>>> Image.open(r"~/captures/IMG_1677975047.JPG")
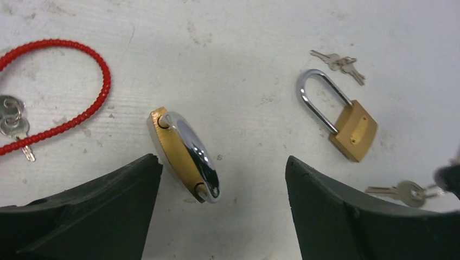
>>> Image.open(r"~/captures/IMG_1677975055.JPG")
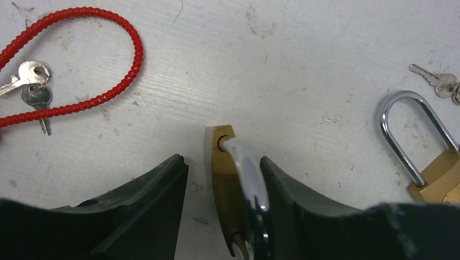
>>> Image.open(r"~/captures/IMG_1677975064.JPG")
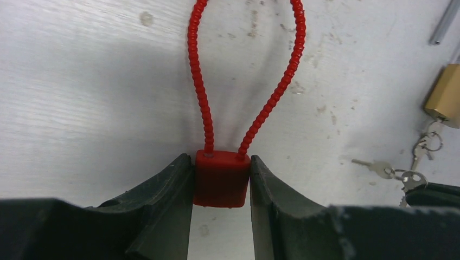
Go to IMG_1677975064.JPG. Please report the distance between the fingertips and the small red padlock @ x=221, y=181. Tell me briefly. 0.6 in away.
